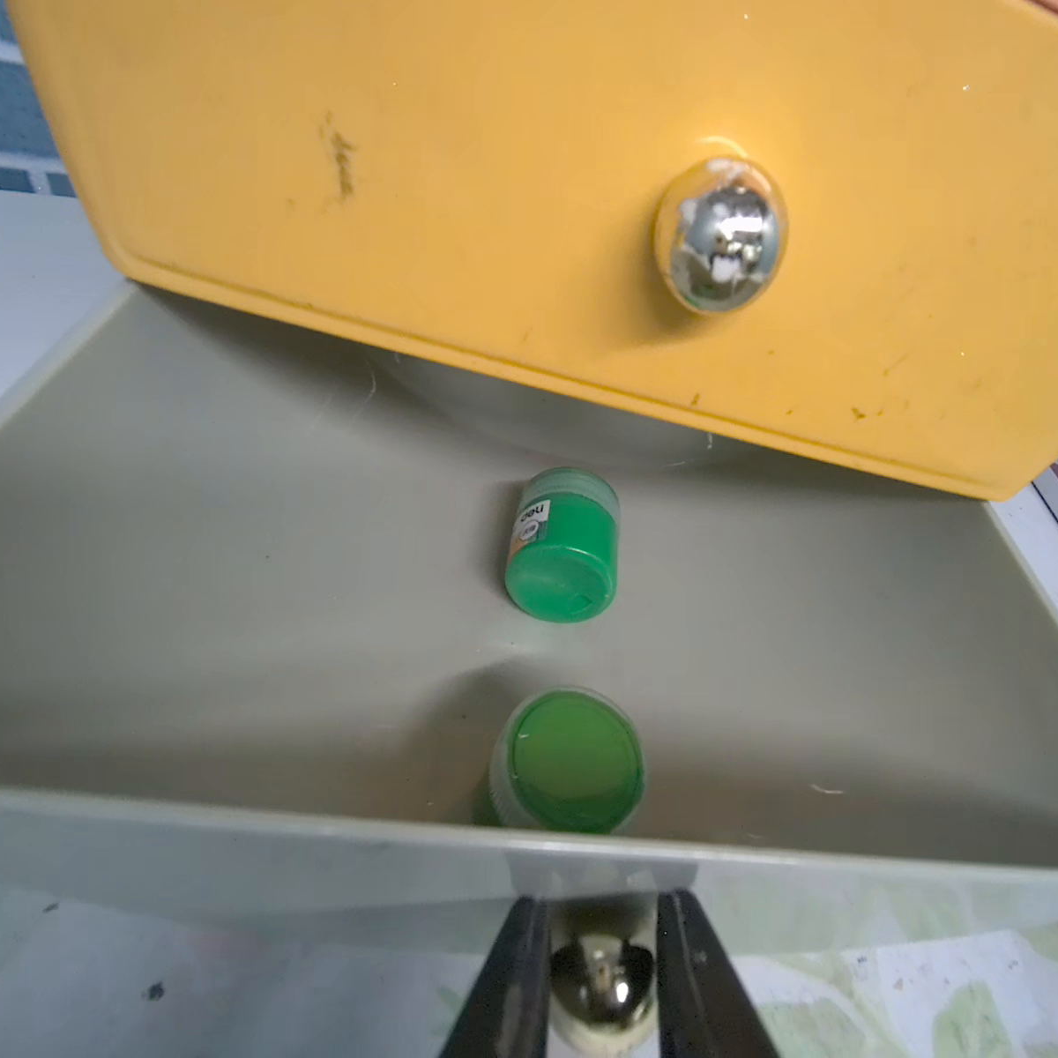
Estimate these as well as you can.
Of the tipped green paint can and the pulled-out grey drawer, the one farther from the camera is the tipped green paint can.
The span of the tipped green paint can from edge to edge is 2.9 centimeters.
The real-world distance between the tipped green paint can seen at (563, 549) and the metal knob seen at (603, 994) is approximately 9.4 centimeters.
